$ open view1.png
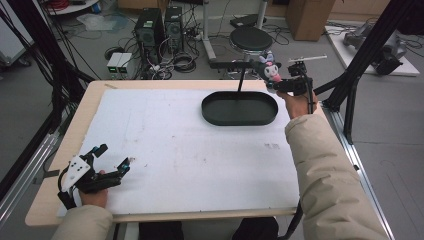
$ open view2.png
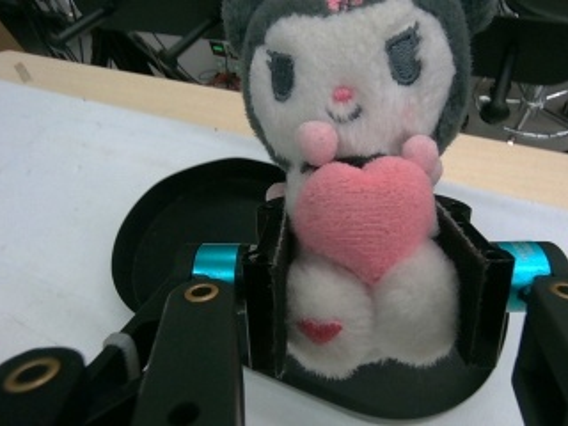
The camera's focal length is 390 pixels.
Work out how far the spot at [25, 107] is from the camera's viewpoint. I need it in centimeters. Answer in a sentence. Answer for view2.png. The spot at [25, 107] sits 51.3 cm from the camera.
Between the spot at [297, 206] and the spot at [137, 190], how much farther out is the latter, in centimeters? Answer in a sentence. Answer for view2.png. The spot at [137, 190] is more remote from the camera than the spot at [297, 206] by 30.1 cm.
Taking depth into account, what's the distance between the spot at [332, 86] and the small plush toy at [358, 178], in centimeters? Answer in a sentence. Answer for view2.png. From the spot at [332, 86] to the small plush toy at [358, 178] it is 2.1 cm.
